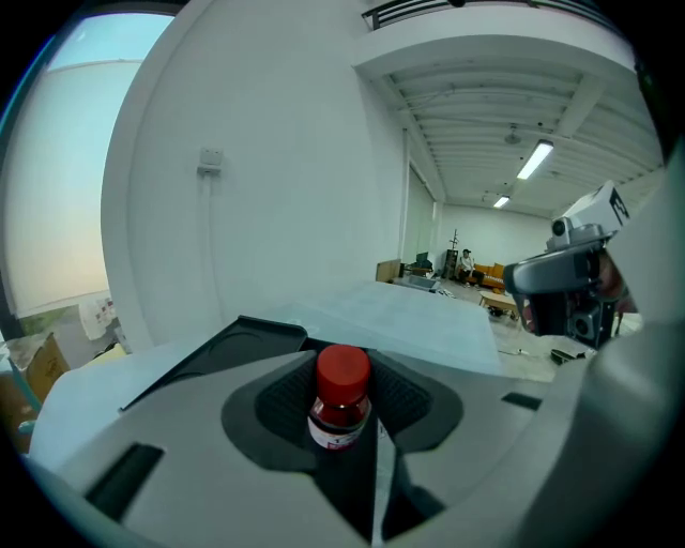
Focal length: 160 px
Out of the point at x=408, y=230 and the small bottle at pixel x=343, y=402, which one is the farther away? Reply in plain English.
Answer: It would be the point at x=408, y=230.
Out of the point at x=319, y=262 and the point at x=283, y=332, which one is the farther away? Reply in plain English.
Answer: It would be the point at x=319, y=262.
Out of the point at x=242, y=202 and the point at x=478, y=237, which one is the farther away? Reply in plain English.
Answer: It would be the point at x=478, y=237.
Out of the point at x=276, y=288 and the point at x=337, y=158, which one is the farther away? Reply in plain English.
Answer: It would be the point at x=337, y=158.
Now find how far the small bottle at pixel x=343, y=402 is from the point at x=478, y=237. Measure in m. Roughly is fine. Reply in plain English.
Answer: It comes to 5.79m.
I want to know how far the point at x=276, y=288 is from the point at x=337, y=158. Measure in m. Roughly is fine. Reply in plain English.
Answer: Estimated: 0.85m.
